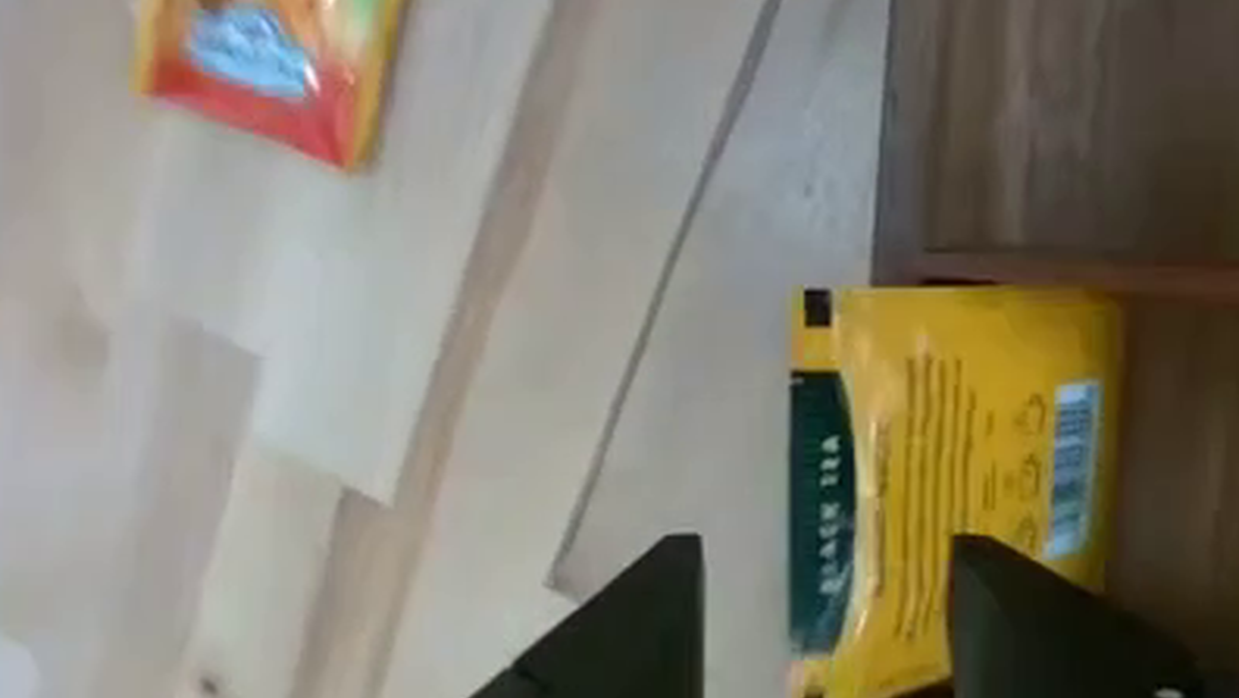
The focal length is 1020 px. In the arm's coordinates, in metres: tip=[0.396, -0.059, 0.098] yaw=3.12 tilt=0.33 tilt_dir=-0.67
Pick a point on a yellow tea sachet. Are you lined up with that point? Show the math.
Yellow tea sachet: pixel (958, 486)
Where the gripper would land: (900, 499)
Gap right in the picture ≈ 0.007 m
Gap up in the picture ≈ -0.001 m
Picture right, in the arm's axes = (cos(yaw), sin(yaw)) = (cos(3.12), sin(3.12)) = (-1.000, 0.022)
Picture up, in the arm's axes = (-sin(yaw), cos(yaw)) = (-0.022, -1.000)
Move = gap right * picture right + gap up * picture up = 0.007 * (-1.000, 0.022) + (-0.001) * (-0.022, -1.000) = (-0.007, 0.001) m
New position = tip + move = (0.396, -0.059) + (-0.007, 0.001) = (0.389, -0.058) m
Length of the move = sqrt((-0.007)^2 + 0.001^2) = 0.007 m
Lined up (within 0.02 m)? 0.007 < 0.02, so yes
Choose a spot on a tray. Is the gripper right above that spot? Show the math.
Tray: pixel (1165, 76)
Where the gripper would land: (900, 499)
Gap right in the picture ≈ 0.039 m
Gap up in the picture ≈ 0.067 m
Picture right, in the arm's axes = (cos(yaw), sin(yaw)) = (cos(3.12), sin(3.12)) = (-1.000, 0.022)
Picture up, in the arm's axes = (-sin(yaw), cos(yaw)) = (-0.022, -1.000)
Move = gap right * picture right + gap up * picture up = 0.039 * (-1.000, 0.022) + 0.067 * (-0.022, -1.000) = (-0.040, -0.066) m
New position = tip + move = (0.396, -0.059) + (-0.040, -0.066) = (0.356, -0.125) m
Length of the move = sqrt((-0.040)^2 + (-0.066)^2) = 0.077 m
Lined up (within 0.02 m)? 0.077 >= 0.02, so no
